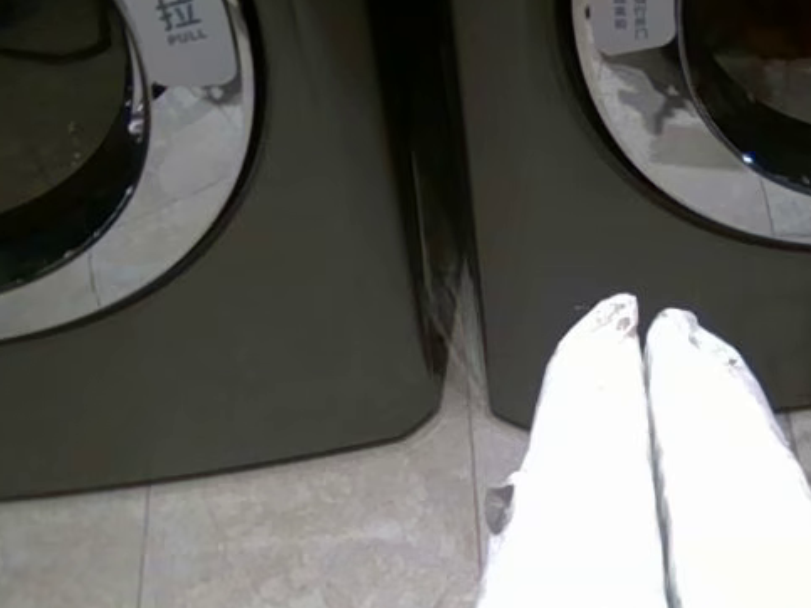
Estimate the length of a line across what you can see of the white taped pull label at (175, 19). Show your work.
True size ~ 5.7 cm
Opposite edges: (134, 35), (224, 1)
Size in pixels = sqrt((224 - 134)**2 + (35 - 1)**2) = 96 px
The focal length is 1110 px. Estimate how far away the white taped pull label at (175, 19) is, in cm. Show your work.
Depth = focal length * true size / size in pixels = 1110 * 5.7 / 96 = 65.9 cm
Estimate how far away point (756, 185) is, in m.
0.813
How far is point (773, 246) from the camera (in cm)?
88.6
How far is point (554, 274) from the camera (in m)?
0.908
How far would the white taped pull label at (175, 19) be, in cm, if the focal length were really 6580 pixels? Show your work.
Depth = focal length * true size / size in pixels = 6580 * 5.7 / 96 = 390.7 cm
